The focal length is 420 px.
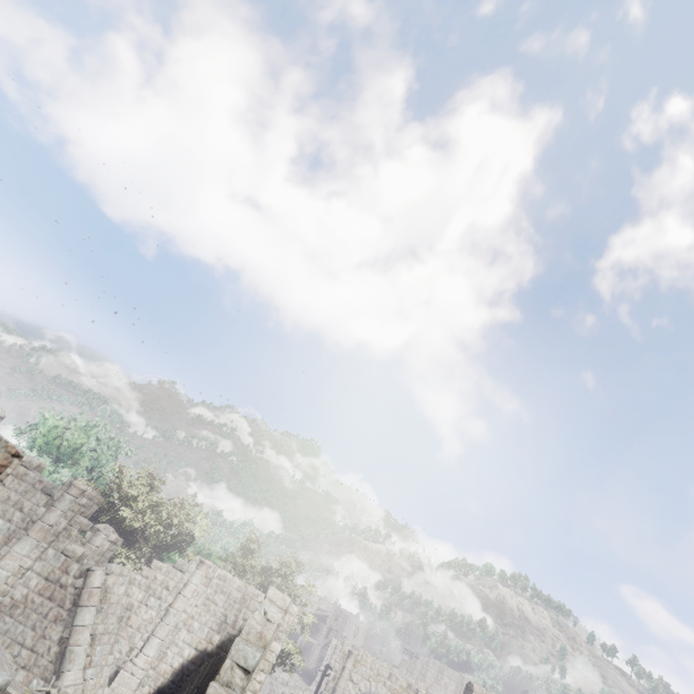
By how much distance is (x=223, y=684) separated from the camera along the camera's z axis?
10231mm

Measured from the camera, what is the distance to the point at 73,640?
15.8 meters

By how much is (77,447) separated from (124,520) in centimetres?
1070

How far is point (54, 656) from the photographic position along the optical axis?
15966 mm

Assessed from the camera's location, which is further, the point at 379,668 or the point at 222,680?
the point at 379,668

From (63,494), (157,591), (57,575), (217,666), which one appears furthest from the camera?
(157,591)

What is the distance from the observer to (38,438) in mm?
31879

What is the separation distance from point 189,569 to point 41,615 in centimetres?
652

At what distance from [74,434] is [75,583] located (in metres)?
20.3

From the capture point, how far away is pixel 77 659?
15.6m

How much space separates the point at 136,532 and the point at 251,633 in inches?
778

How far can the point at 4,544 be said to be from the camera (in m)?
17.8

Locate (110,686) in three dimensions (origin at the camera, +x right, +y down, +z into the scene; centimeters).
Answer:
(-1008, 1469, 1881)

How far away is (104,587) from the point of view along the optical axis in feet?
55.8

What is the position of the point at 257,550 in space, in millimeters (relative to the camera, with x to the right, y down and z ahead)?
(-5991, 14188, 29575)

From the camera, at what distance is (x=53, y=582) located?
17.2 meters

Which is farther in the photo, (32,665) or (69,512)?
(69,512)

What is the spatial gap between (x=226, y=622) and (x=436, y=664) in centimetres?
5064

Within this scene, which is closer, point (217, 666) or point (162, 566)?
point (217, 666)

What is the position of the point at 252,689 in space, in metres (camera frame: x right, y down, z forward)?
(-3.36, 12.58, 15.60)

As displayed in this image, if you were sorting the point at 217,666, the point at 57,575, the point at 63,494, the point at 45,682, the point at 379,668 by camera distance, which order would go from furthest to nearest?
1. the point at 379,668
2. the point at 63,494
3. the point at 57,575
4. the point at 45,682
5. the point at 217,666

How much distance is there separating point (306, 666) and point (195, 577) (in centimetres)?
5606

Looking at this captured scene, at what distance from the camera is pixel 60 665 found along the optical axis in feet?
51.7
